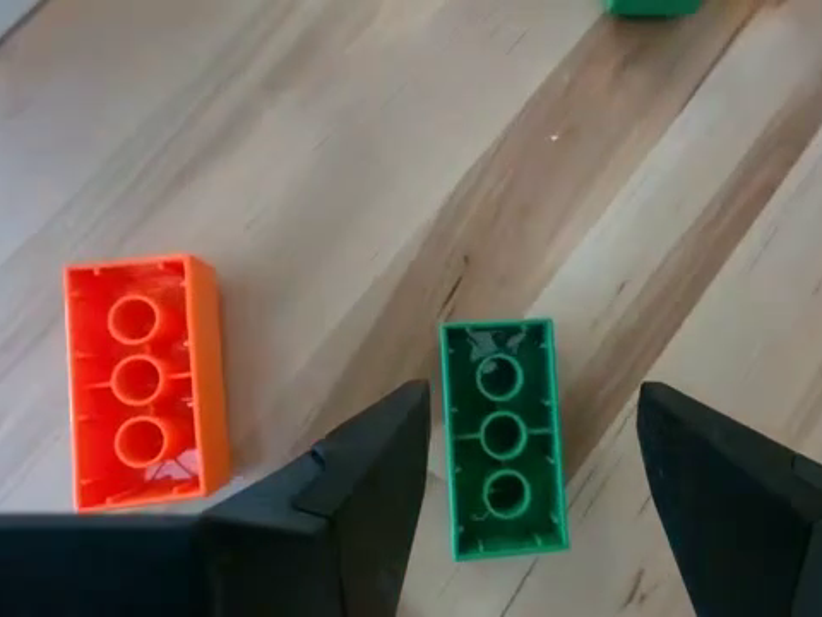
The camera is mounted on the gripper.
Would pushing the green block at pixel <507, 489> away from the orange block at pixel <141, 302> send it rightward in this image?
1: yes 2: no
1: yes
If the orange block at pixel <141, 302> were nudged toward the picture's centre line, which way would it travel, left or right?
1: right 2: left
1: right
